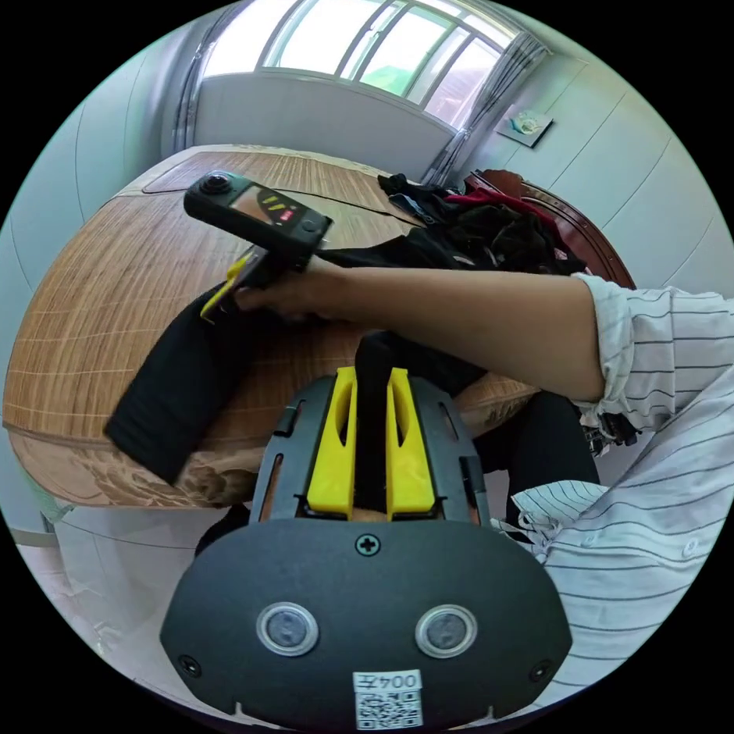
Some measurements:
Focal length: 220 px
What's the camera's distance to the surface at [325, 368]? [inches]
14.6 inches.
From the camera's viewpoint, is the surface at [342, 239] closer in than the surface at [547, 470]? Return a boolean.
False
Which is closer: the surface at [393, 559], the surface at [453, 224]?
The surface at [393, 559].
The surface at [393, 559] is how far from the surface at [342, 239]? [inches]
28.4 inches.
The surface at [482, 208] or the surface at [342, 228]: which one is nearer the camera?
The surface at [342, 228].
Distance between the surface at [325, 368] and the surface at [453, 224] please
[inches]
40.9 inches.
